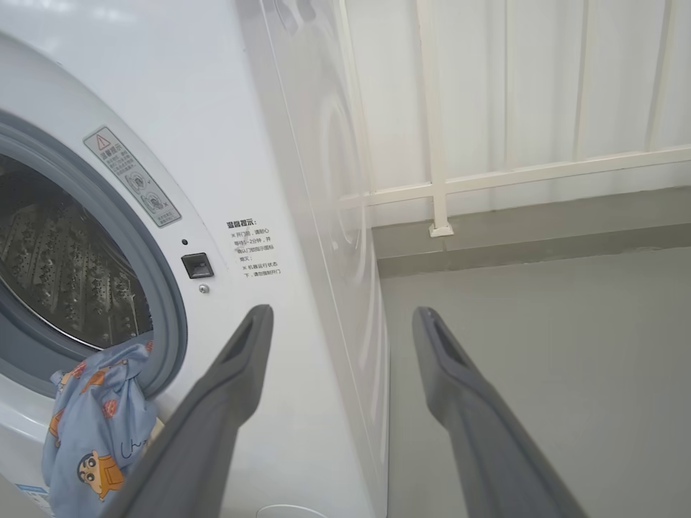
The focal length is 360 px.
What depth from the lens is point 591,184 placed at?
1090mm

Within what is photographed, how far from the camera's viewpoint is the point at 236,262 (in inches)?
9.92

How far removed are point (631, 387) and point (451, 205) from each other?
69.8 centimetres

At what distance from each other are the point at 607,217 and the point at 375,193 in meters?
0.648

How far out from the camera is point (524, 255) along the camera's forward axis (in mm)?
1006

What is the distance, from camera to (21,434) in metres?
0.414

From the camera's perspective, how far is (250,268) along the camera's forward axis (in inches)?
9.97

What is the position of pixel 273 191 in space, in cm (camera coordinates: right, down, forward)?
(-4.6, -4.3, 22.4)

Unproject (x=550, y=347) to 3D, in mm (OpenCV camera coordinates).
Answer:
(403, 174, 713)

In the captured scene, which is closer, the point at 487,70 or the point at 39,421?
the point at 39,421

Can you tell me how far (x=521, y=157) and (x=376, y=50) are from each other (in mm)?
489

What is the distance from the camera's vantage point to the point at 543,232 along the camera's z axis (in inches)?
39.59

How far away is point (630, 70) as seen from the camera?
868 mm

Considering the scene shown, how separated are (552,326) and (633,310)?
0.172m

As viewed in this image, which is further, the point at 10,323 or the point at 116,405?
the point at 10,323

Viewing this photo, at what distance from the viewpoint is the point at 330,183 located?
1.125 ft

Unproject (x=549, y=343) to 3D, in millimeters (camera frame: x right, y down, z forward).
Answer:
(407, 170, 723)

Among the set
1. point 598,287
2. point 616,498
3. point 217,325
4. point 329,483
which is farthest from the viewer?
point 598,287

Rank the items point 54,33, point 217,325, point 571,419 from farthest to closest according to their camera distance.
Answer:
point 571,419 > point 217,325 > point 54,33

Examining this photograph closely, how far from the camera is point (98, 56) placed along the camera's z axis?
0.640ft

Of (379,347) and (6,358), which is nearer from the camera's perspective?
(6,358)

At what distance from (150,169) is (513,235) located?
0.993m

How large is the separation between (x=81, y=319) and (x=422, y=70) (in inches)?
35.47
